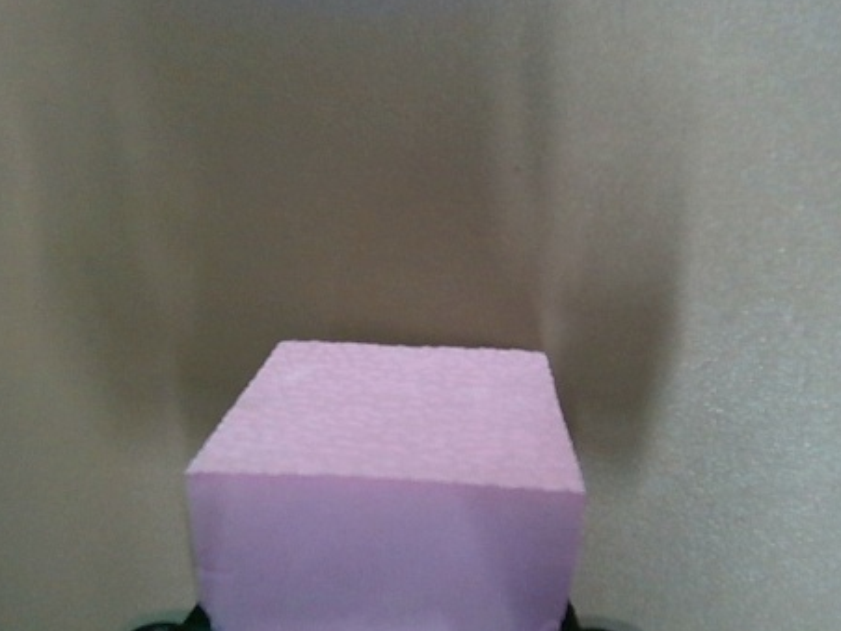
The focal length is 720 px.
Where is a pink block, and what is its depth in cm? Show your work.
Position in the image: (387, 496)
Opposite edges: (196, 554), (574, 554)
Apparent size = 574 - 196 = 378 px
Physical size ≈ 5.7 cm
Depth = focal length * physical size / apparent size = 720 * 5.7 / 378 = 10.9 cm
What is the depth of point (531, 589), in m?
0.108
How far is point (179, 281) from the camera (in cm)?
17.2
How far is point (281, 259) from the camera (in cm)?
16.5
